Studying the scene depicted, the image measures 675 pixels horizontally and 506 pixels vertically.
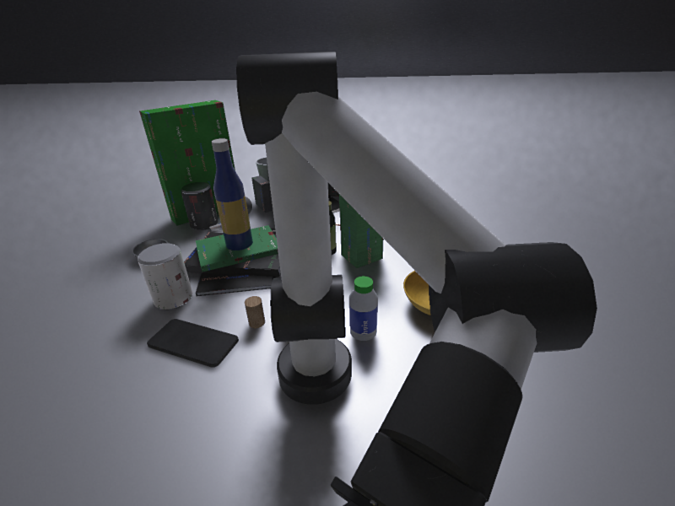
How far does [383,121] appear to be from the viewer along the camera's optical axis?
6.513ft

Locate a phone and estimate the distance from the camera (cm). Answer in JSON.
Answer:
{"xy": [193, 342], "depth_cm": 63.8}

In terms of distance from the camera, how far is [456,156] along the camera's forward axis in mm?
1462

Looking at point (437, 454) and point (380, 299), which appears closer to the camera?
point (437, 454)

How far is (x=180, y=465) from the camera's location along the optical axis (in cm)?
47.0

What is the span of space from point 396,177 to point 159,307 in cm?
59.0

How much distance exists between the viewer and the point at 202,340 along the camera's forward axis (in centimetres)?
64.3

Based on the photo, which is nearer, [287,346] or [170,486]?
[170,486]

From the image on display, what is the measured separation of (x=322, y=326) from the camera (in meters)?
0.475

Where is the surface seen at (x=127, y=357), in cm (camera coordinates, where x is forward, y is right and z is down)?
(62.6, -34.8, 17.3)

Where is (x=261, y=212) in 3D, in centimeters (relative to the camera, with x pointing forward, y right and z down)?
(108.9, -21.8, -11.8)

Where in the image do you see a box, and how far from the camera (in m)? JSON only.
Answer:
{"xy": [185, 148], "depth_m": 0.962}

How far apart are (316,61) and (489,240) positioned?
0.746 ft

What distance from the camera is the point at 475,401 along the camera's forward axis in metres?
0.219

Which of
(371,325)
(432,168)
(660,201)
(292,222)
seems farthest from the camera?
(432,168)

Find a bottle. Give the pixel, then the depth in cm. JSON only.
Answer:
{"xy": [363, 309], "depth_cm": 60.5}

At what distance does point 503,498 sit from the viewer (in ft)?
1.396

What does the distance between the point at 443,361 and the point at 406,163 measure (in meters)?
0.166

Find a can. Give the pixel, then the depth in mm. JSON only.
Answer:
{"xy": [199, 205], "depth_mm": 965}

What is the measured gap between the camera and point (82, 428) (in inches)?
20.34

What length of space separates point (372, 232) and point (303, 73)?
481 millimetres
